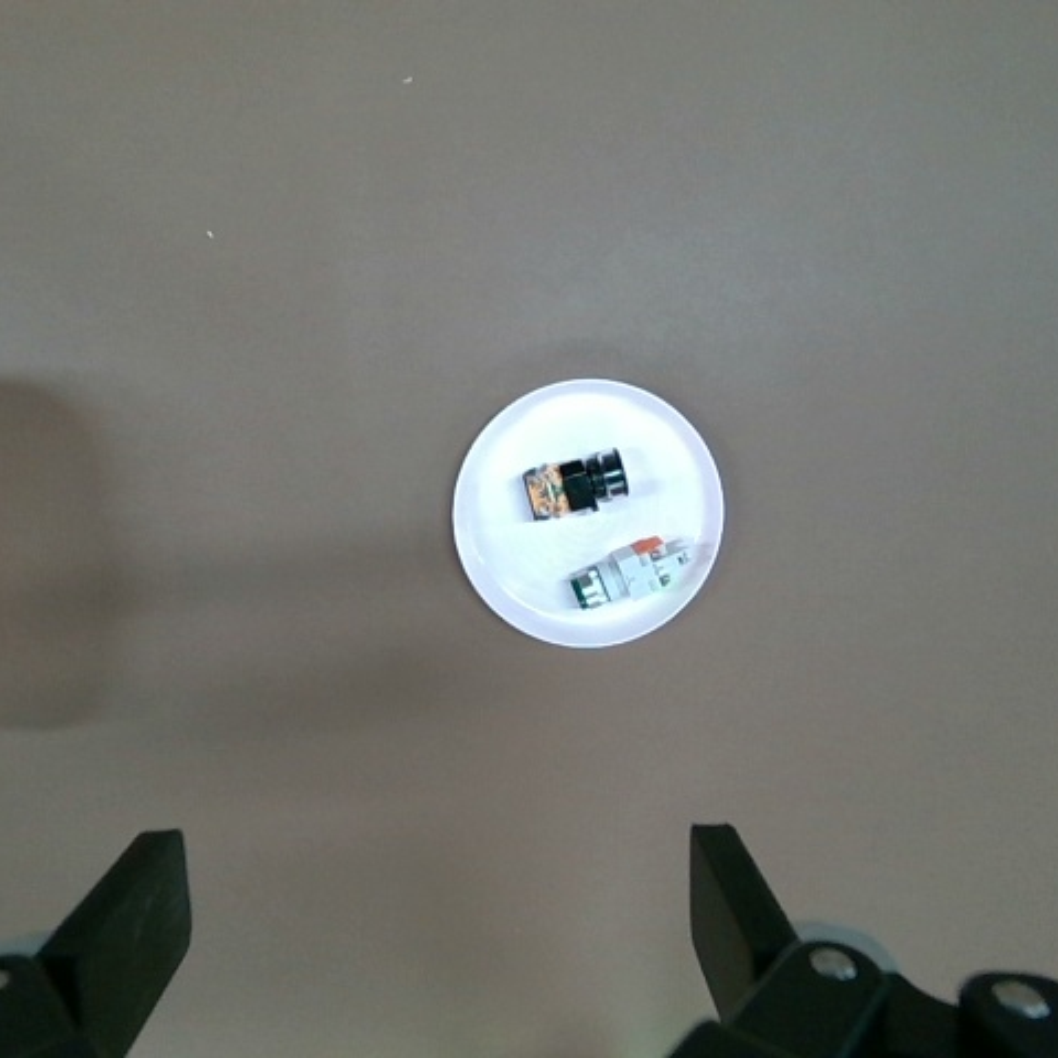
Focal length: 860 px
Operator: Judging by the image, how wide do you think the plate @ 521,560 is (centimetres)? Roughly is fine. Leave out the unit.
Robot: 18
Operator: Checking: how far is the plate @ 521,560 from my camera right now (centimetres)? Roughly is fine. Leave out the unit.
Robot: 60
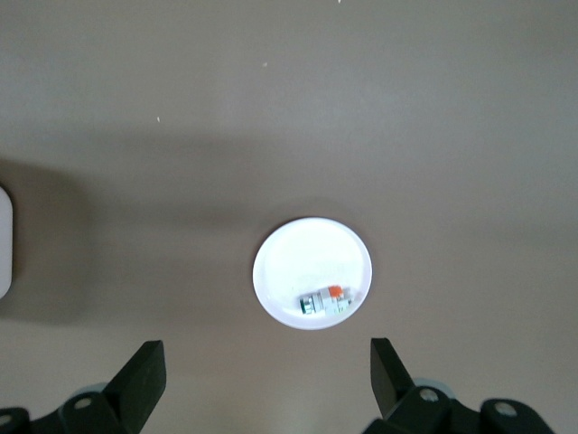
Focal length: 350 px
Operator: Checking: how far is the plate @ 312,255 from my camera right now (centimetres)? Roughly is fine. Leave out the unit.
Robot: 55
